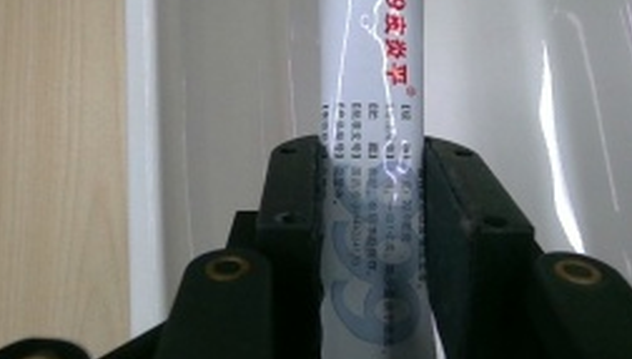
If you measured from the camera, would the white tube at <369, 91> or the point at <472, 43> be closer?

the white tube at <369, 91>

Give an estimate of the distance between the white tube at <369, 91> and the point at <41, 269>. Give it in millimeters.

My estimate is 220 millimeters.

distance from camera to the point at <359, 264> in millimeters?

Roughly 79 millimeters from the viewpoint.

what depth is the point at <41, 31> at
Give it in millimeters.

It's about 265 millimeters away.

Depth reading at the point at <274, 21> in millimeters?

Around 240 millimeters.

